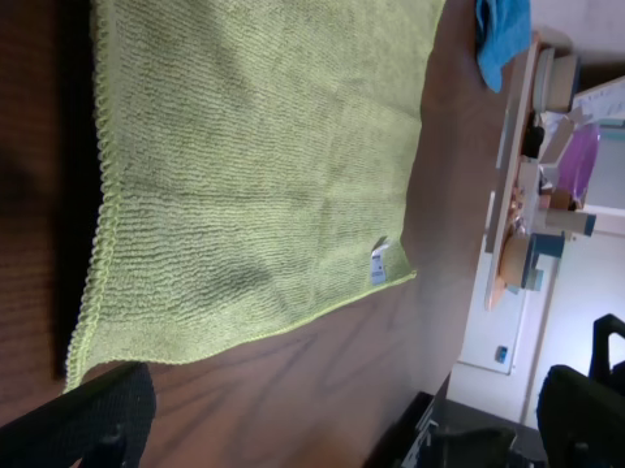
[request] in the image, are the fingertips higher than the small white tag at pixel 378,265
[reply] no
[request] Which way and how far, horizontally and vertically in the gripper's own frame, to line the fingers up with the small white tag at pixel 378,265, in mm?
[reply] 30 to the right; 102 down
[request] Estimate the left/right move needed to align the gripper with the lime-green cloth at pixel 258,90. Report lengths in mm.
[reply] 35 to the left
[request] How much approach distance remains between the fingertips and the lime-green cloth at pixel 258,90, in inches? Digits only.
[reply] 4.6
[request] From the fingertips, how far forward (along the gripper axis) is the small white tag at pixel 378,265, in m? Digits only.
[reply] 0.227
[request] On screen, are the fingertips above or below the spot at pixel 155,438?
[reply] above
